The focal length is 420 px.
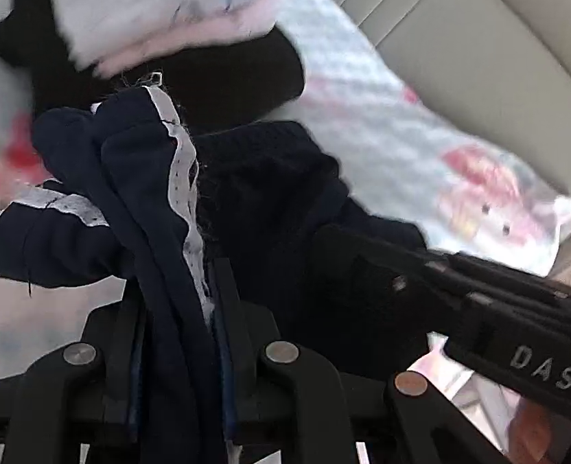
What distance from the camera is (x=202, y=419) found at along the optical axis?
0.088 metres

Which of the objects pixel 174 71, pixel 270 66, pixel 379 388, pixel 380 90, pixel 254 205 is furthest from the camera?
pixel 380 90

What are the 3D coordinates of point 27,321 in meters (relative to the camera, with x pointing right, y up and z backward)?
(-0.161, -0.064, -0.232)

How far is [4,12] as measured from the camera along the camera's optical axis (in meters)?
0.348

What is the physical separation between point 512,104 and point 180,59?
1.789 feet

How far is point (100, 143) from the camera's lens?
9.5 centimetres

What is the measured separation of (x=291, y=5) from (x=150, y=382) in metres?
0.637

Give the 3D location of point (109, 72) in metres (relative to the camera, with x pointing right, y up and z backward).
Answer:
(-0.141, 0.130, -0.306)

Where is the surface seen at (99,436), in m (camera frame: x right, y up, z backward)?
(-0.031, -0.039, -0.066)

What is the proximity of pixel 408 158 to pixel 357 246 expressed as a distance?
1.265ft

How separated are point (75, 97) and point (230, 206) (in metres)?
0.239

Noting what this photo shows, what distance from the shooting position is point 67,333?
247 mm

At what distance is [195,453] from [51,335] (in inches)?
7.99

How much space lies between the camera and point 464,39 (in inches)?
24.21

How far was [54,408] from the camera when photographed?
0.198ft

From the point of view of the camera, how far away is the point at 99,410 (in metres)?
0.067

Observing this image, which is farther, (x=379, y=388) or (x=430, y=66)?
(x=430, y=66)

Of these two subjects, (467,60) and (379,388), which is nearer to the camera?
(379,388)

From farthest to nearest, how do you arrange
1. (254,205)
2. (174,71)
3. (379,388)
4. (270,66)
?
(270,66)
(174,71)
(254,205)
(379,388)

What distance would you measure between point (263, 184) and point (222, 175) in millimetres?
18

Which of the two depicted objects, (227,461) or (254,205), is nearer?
(227,461)

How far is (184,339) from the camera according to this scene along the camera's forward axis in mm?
92

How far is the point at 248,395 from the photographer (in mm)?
75
